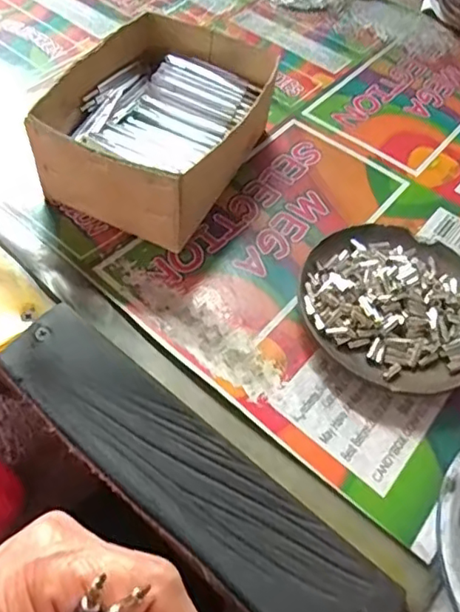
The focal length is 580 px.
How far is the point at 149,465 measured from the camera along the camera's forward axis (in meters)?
0.301

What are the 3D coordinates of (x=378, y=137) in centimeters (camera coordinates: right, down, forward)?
(12.0, -13.7, 46.3)

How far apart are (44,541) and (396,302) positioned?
0.226 meters

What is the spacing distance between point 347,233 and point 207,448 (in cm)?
16.5

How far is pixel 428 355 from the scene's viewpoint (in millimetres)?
340

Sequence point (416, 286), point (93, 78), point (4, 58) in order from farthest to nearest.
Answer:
1. point (4, 58)
2. point (93, 78)
3. point (416, 286)

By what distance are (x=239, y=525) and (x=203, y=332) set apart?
0.349 feet

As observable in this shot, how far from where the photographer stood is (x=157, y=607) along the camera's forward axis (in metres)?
0.205

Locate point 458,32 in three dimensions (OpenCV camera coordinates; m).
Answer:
(0.226, -0.270, 0.553)

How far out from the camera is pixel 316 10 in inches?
21.88

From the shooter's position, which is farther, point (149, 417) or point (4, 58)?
point (4, 58)

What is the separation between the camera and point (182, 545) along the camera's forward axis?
285 millimetres

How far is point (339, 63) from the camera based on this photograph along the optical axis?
51.9cm

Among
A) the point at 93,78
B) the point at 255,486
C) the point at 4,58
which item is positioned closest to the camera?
the point at 255,486

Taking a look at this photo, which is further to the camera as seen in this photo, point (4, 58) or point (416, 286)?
point (4, 58)

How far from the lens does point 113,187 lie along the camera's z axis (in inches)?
13.83

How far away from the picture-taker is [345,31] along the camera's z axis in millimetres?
545

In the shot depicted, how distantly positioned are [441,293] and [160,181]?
0.179 m

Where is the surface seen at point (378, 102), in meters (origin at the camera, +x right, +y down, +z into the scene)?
(0.127, -0.175, 0.486)

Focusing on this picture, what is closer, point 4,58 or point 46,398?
point 46,398

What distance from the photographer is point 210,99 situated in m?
0.411

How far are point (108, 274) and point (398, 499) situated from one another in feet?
0.666
